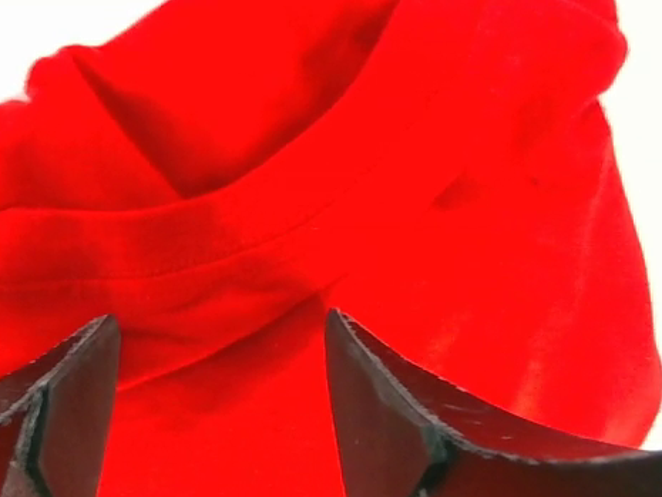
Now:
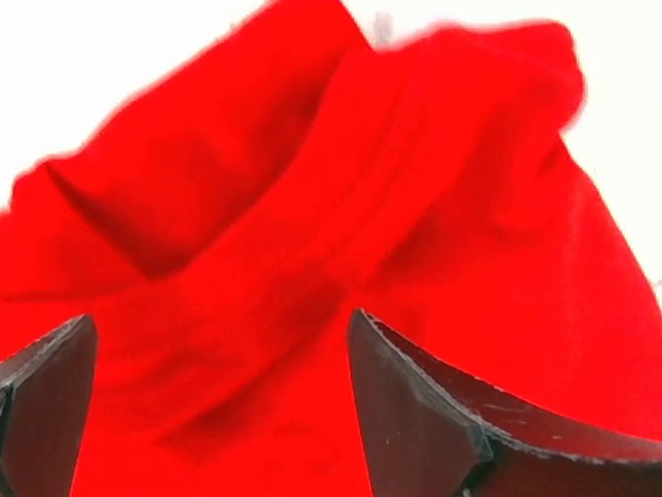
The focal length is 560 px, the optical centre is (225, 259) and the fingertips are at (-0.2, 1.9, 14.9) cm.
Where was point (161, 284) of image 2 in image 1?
[190, 205]
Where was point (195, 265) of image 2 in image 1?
[224, 196]
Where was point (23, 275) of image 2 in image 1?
[36, 176]
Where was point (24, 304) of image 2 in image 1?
[35, 210]
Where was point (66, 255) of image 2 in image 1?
[87, 158]
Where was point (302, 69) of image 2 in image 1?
out of view
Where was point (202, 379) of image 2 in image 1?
[225, 313]
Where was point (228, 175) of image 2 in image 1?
[272, 98]
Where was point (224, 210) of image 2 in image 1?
[263, 133]
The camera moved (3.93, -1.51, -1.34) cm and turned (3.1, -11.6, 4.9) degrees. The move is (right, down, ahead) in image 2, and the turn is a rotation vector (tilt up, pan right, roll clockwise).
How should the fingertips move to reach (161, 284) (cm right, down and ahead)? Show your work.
Match in image 1: (190, 205)
Lens distortion: small
With the camera's turn undone = (190, 205) rotated by (-3.1, 11.6, -4.9) degrees = (301, 234)
Shift in x = 301 - 161 = 140 px
Pixels from centre = 301 - 225 = 76 px
Depth = (focal length · move right - pixels from centre · move ahead) / shift = (560 · 3.93 - 76 · (-1.34)) / 140 = (2200.8 - (-101.84)) / 140 = 2302.64 / 140 = 16.4 cm
Right of the camera = (x - centre x) · depth / focal length = (161 - 225) · 16.4 / 560 = -1.9 cm
Down from the camera = (y - centre y) · depth / focal length = (284 - 259) · 16.4 / 560 = 0.7 cm
Offset = (right, down, depth) - fingertips = (-1.9, 0.7, 16.4) - (-0.2, 1.9, 14.9) = (-1.7, -1.2, 1.5) cm
Between the fingers? no
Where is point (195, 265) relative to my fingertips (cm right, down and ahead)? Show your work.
Match in image 1: (224, 196)
Lens distortion: small
With the camera's turn undone = (224, 196) rotated by (-3.1, 11.6, -4.9) degrees = (334, 221)
Shift in x = 334 - 195 = 139 px
Pixels from centre = 334 - 225 = 109 px
Depth = (focal length · move right - pixels from centre · move ahead) / shift = (560 · 3.93 - 109 · (-1.34)) / 139 = (2200.8 - (-146.06)) / 139 = 2346.86 / 139 = 16.9 cm
Right of the camera = (x - centre x) · depth / focal length = (195 - 225) · 16.9 / 560 = -0.9 cm
Down from the camera = (y - centre y) · depth / focal length = (265 - 259) · 16.9 / 560 = 0.2 cm
Offset = (right, down, depth) - fingertips = (-0.9, 0.2, 16.9) - (-0.2, 1.9, 14.9) = (-0.7, -1.7, 2.0) cm
Between the fingers? no
